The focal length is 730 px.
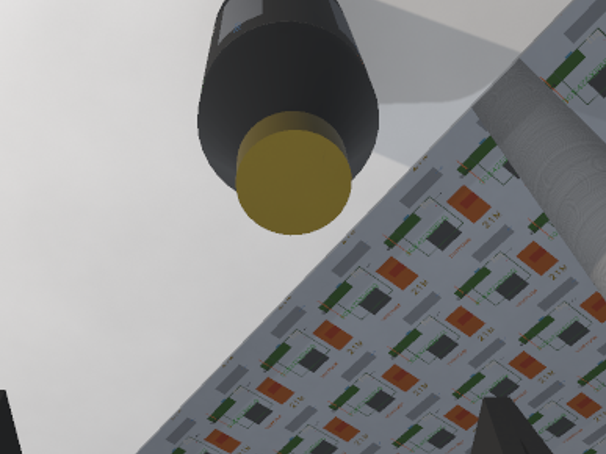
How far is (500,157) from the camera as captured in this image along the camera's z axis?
132.8 cm

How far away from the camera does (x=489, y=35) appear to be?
12.15 inches

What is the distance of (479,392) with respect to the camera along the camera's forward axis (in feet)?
5.27

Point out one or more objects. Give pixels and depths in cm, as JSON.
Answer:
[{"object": "bottle", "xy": [287, 102], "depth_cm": 19.7}]

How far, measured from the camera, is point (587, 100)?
4.215ft

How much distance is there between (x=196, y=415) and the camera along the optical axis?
62.99 inches

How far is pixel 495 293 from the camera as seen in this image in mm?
1476

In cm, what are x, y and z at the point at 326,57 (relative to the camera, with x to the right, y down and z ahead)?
(0.7, -4.8, 20.9)

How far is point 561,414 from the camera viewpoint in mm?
1651

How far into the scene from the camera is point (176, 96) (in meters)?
0.31

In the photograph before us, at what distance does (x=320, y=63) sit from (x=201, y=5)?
10.9 cm

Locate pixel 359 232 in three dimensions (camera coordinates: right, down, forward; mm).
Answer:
(107, 11, 1389)
